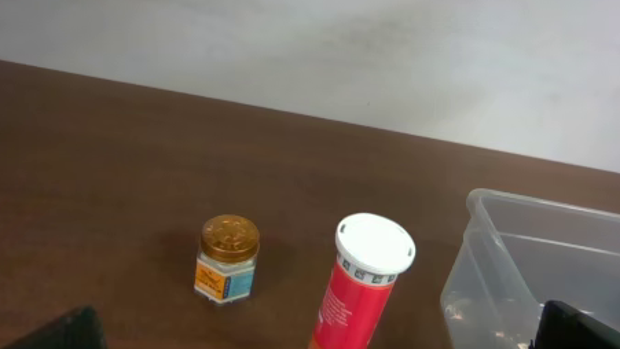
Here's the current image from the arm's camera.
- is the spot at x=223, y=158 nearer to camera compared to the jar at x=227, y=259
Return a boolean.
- False
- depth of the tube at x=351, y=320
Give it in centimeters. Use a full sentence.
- The tube at x=351, y=320 appears at a camera distance of 18.4 centimeters.
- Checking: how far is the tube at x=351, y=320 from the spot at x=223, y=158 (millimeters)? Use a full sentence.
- The distance from the tube at x=351, y=320 to the spot at x=223, y=158 is 335 millimeters.
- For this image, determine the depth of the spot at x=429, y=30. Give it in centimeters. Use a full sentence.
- In camera coordinates, the spot at x=429, y=30 has a depth of 58.1 centimeters.
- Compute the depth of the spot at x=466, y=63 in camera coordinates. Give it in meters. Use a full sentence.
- The spot at x=466, y=63 has a depth from the camera of 0.606 meters.
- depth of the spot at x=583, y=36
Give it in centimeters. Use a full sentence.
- The estimated depth of the spot at x=583, y=36 from the camera is 59.0 centimeters.
